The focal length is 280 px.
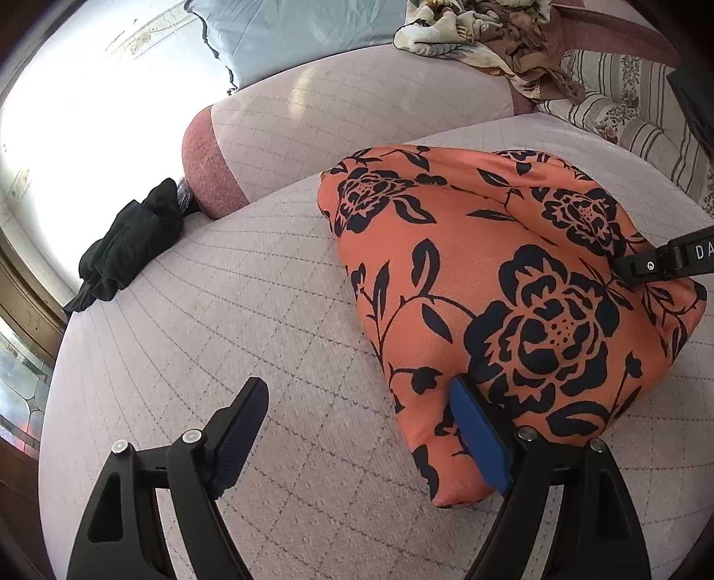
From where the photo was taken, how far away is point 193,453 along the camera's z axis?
6.0cm

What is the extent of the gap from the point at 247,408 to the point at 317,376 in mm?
81

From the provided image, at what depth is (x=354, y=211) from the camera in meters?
0.18

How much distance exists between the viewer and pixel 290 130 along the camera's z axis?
38.1cm

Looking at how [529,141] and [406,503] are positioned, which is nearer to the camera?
[406,503]

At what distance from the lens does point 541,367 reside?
84mm

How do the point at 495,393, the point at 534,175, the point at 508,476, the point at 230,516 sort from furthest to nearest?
the point at 534,175 > the point at 230,516 > the point at 495,393 > the point at 508,476

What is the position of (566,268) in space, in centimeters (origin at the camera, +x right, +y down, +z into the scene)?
(9.1, -1.7, 9.3)

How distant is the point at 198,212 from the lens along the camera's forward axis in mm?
456

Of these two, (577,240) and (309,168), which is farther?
(309,168)

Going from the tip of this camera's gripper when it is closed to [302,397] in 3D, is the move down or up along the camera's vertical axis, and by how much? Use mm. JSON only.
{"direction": "down", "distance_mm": 22}

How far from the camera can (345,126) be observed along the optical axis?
397 millimetres

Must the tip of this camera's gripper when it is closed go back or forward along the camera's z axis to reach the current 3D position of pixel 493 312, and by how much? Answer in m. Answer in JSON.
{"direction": "back", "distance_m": 0.030}

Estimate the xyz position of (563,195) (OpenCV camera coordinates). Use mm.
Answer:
(144, -77, 139)

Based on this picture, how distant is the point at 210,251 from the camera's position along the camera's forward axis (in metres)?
0.33

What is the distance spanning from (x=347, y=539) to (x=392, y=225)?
0.554ft

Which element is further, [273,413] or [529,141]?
[529,141]

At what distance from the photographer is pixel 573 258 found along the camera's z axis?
9.7 cm

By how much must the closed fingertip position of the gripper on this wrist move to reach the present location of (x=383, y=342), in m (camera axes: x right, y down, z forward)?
(0.014, -0.017, 0.001)

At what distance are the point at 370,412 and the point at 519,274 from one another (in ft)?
0.35

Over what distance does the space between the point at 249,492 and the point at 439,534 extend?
109 mm

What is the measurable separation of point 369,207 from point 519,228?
0.09 m

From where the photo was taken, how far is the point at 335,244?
0.25 meters

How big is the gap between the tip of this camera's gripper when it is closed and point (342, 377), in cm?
3.7

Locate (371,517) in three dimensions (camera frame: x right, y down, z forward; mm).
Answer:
(8, 106, 108)

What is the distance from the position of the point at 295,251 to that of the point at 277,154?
0.832 feet

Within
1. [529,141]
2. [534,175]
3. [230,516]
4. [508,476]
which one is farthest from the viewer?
[529,141]
